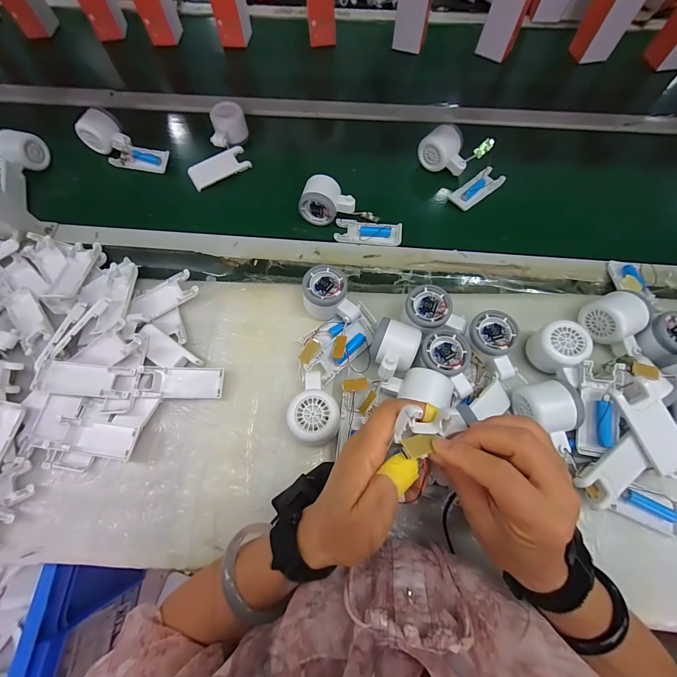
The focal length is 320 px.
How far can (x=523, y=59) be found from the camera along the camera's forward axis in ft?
2.569

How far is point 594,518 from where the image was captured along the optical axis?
0.357 m

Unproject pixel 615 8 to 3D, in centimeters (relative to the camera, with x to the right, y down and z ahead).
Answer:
(52.3, -62.3, 60.9)

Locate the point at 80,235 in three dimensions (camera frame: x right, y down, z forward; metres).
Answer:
(-0.413, -0.165, 0.518)

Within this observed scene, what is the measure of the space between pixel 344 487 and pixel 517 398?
27.1 cm

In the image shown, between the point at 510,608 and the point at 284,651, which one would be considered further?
the point at 510,608

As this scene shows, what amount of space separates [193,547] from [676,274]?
733mm

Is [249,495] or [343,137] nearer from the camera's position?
[249,495]

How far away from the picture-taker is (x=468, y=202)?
540mm

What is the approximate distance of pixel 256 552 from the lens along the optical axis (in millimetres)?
280

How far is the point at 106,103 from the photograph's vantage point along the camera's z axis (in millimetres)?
652

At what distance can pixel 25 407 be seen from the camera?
0.383m

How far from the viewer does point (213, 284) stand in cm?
48.5

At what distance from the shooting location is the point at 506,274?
48.0 cm

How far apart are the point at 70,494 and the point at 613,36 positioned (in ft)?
3.910

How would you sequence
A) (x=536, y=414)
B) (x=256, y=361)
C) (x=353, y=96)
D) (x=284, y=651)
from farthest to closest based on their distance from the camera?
(x=353, y=96), (x=256, y=361), (x=536, y=414), (x=284, y=651)

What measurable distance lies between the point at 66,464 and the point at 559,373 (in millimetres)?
604

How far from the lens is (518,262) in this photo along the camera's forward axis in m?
0.494

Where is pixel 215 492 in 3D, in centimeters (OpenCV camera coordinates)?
(-14.1, 17.6, 36.9)

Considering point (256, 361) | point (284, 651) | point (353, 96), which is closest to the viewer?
point (284, 651)

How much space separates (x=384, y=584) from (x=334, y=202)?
1.569ft

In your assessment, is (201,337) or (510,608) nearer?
(510,608)

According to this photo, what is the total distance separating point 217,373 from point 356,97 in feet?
2.982
